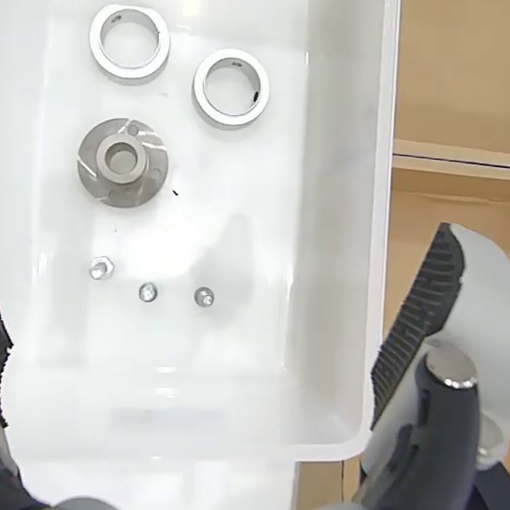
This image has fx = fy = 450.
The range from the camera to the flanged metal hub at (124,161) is 27 cm.
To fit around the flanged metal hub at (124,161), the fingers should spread 5 cm.
